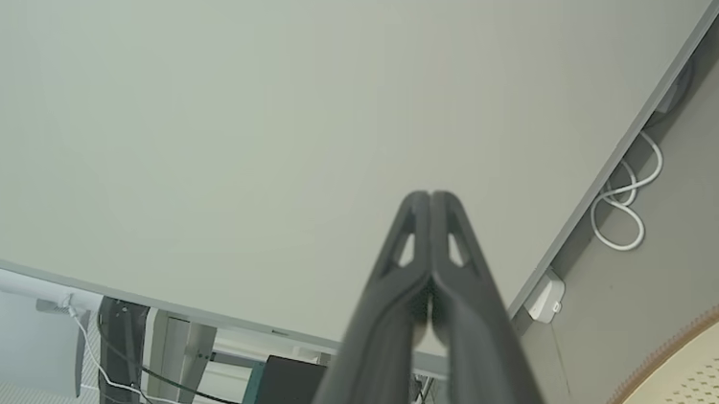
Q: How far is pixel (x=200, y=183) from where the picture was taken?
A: 32 inches
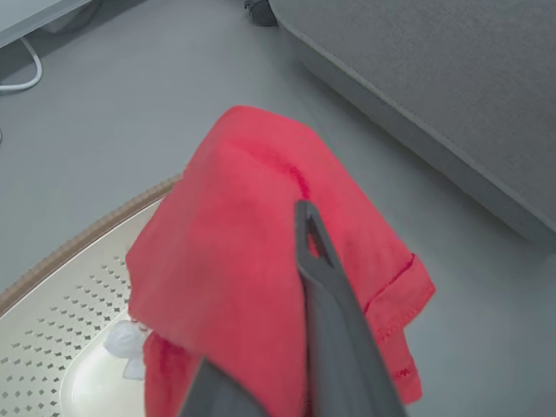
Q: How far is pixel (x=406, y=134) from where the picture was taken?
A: 17 inches
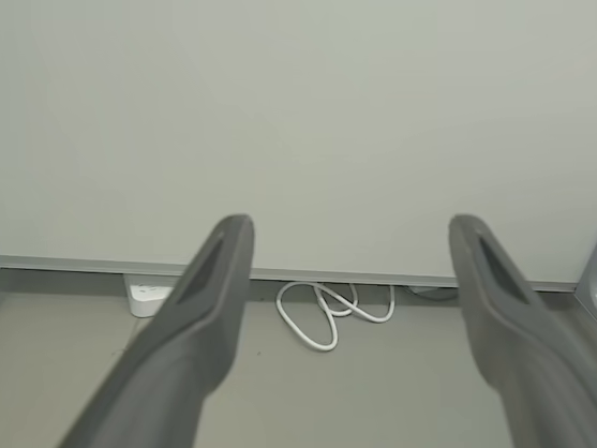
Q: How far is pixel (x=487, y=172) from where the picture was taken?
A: 29 inches
